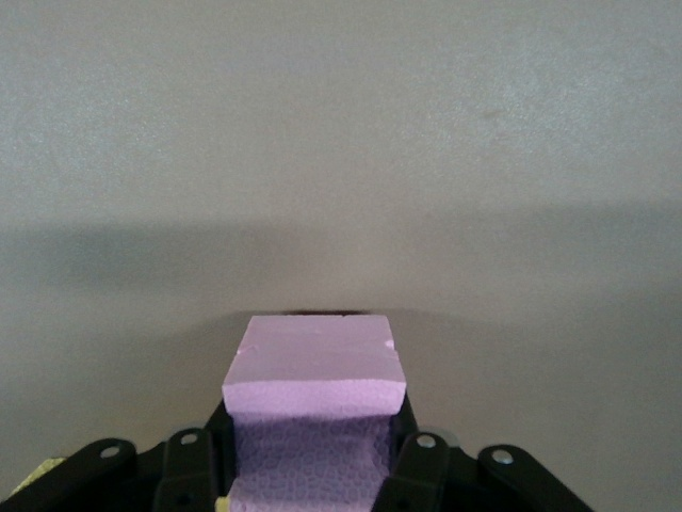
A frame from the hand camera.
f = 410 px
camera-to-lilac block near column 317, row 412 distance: 12.9cm.
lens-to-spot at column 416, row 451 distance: 11.1cm.
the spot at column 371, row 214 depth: 19.3cm.
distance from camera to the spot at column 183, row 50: 17.9cm.
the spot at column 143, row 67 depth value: 18.0cm.
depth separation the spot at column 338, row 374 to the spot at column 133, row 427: 8.3cm.
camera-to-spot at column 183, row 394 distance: 21.0cm.
